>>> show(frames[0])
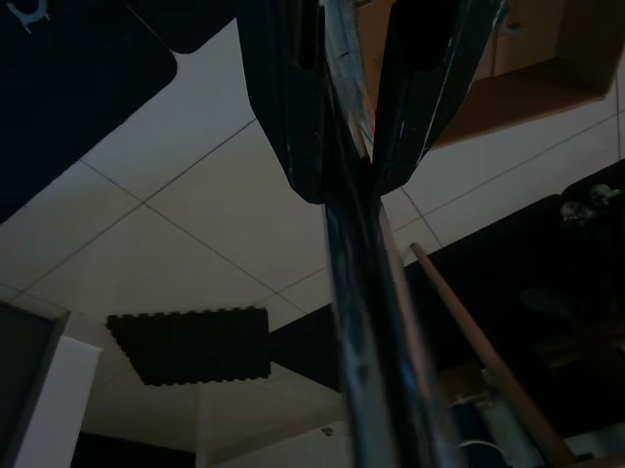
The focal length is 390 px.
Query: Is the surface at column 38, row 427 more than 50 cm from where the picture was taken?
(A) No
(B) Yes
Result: B
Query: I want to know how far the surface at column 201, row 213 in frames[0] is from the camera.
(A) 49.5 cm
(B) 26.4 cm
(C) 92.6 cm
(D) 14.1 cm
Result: C
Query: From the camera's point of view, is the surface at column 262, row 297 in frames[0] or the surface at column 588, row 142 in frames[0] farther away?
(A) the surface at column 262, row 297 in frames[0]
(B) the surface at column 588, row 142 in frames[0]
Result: A
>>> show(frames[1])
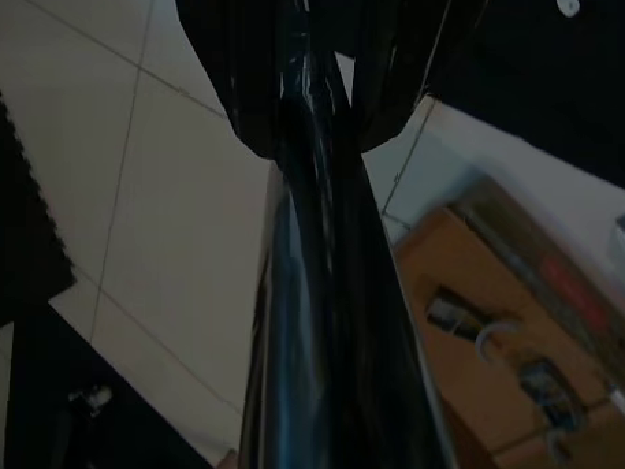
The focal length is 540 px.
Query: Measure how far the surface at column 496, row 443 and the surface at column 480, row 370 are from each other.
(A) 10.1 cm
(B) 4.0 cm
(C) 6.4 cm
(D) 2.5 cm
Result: A
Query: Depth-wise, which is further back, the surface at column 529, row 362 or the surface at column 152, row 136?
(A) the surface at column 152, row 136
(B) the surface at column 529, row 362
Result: A
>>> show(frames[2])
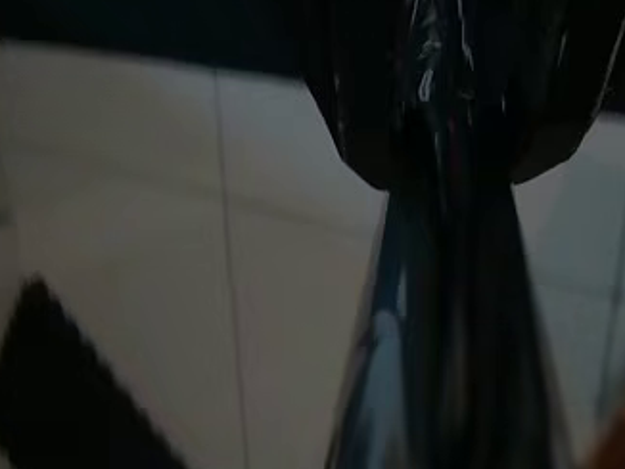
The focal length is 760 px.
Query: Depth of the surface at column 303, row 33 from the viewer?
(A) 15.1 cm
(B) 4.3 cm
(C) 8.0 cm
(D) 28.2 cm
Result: C
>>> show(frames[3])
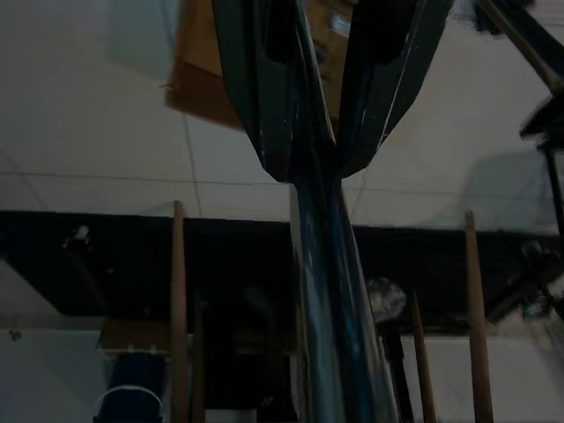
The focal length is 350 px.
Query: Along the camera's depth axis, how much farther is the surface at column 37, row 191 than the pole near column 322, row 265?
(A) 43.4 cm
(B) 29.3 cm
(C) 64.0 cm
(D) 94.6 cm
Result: D
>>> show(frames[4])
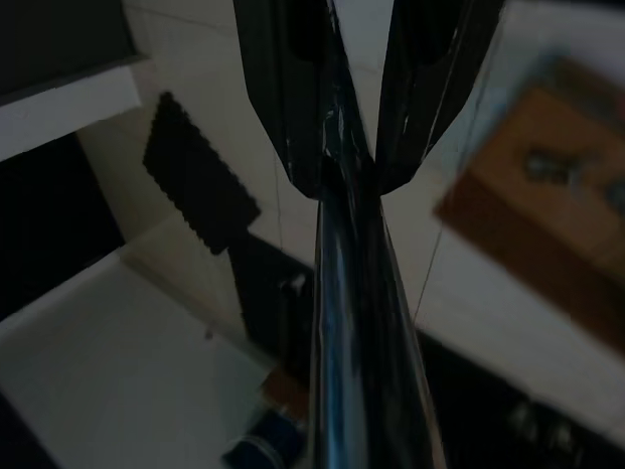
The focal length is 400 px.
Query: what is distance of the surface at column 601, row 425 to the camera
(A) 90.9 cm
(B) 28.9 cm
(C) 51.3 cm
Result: A
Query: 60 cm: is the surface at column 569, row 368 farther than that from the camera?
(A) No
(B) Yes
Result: B
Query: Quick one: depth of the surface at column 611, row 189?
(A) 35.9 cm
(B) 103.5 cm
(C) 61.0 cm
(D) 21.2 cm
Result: C
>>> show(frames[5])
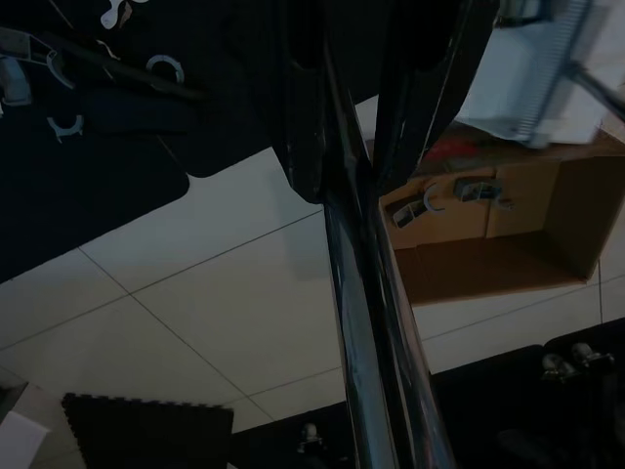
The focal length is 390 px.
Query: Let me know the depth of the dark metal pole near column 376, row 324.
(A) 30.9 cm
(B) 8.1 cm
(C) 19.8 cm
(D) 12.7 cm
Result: B
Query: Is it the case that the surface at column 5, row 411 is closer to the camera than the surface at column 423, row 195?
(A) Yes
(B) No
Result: B
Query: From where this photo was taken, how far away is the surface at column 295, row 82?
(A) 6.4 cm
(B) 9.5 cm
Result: A
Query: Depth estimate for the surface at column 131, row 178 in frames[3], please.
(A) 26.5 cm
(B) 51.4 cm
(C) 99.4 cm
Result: C
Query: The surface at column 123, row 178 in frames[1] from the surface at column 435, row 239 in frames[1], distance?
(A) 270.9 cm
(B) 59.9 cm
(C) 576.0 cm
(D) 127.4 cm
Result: B
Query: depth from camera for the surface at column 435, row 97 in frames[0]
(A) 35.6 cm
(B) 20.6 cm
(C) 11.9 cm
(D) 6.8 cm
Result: D
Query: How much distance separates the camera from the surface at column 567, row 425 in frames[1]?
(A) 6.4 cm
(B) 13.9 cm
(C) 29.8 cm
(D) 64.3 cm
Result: D
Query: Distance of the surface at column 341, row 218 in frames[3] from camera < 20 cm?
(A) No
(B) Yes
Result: B
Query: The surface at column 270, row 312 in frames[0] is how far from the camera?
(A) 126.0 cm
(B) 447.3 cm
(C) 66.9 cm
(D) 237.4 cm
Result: A
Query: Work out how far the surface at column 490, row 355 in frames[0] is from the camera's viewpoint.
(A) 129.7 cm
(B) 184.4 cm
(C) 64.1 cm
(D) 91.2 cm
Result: D
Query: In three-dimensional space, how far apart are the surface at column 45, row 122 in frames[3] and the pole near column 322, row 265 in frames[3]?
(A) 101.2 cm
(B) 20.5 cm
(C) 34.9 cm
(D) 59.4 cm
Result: A
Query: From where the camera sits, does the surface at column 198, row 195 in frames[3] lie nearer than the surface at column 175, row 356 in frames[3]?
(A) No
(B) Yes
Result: A
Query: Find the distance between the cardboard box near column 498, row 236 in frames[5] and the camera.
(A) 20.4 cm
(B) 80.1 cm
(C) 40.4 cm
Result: B
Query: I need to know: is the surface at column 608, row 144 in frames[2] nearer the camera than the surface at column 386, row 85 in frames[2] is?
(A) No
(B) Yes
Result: A
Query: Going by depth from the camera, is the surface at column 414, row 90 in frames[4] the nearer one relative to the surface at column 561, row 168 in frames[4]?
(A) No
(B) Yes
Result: B
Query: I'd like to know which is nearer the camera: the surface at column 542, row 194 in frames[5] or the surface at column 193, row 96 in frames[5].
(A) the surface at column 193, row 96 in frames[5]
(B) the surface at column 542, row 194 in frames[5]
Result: A
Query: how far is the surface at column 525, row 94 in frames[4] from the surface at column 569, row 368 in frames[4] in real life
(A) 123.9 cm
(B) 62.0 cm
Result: B
